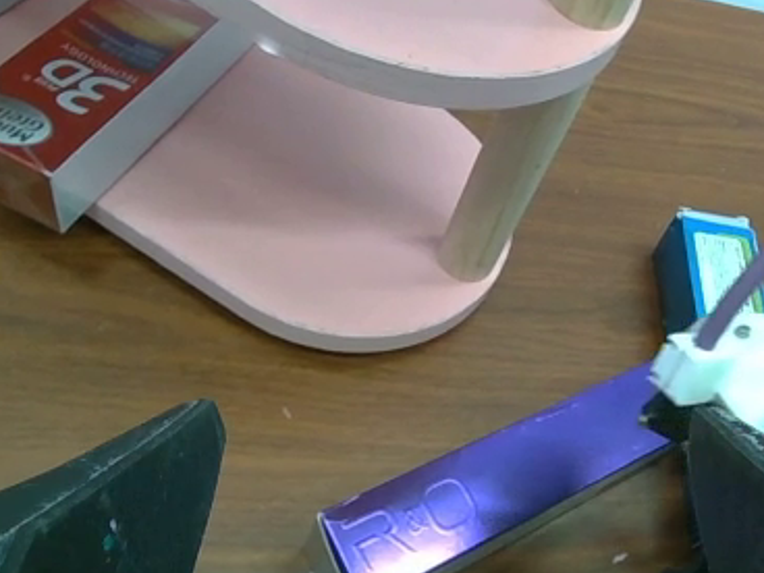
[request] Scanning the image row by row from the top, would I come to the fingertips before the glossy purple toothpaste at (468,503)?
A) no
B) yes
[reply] B)
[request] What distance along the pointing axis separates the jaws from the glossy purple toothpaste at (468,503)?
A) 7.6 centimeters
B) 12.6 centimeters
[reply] A)
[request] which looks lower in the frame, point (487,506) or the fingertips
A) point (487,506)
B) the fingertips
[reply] A)
